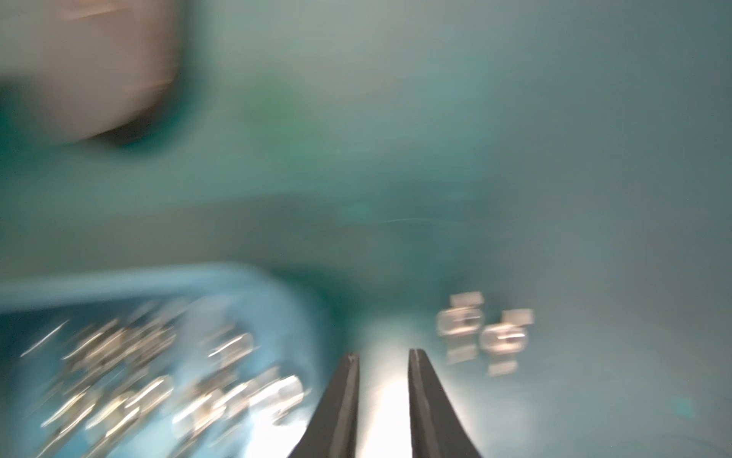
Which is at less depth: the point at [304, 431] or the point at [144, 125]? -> the point at [304, 431]
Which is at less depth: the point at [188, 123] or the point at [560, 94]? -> the point at [560, 94]
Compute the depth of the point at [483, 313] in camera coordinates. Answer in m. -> approx. 0.160 m
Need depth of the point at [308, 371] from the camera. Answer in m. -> approx. 0.168 m
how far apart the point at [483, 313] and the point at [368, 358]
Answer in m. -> approx. 0.077 m
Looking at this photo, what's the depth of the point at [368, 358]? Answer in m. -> approx. 0.164 m
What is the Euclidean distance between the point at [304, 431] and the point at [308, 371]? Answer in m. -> approx. 0.105 m
